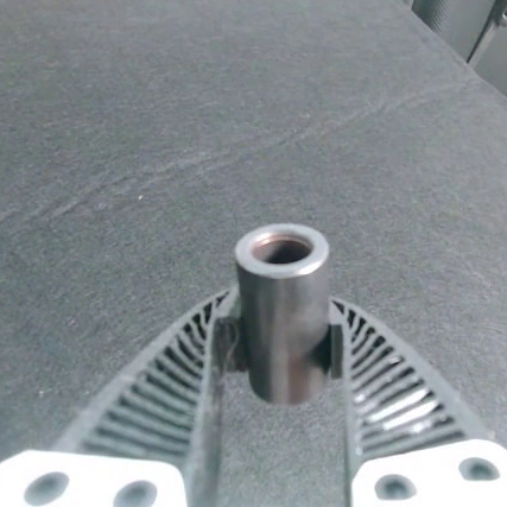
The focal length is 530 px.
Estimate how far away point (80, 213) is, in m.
0.262
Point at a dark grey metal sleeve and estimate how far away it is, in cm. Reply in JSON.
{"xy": [283, 292], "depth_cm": 11.3}
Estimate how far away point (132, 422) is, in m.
0.090
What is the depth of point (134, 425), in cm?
9.0
